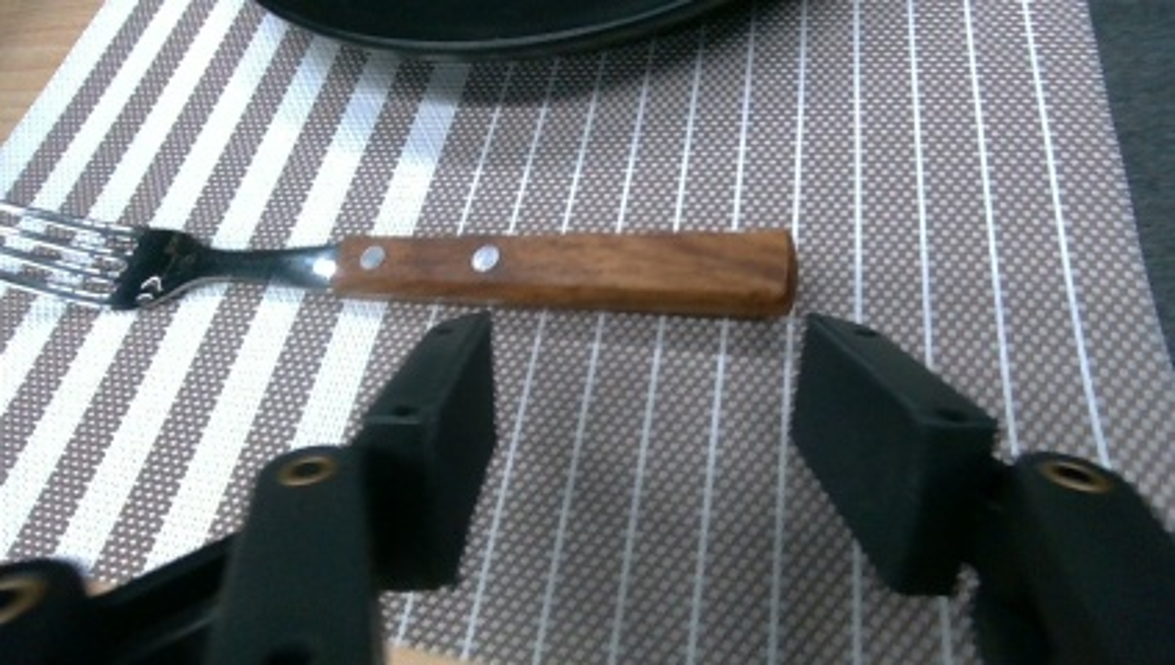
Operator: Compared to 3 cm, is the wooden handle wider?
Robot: no
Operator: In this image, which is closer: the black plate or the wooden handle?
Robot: The nearer one is the wooden handle.
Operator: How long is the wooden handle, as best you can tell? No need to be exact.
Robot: Roughly 10 cm.
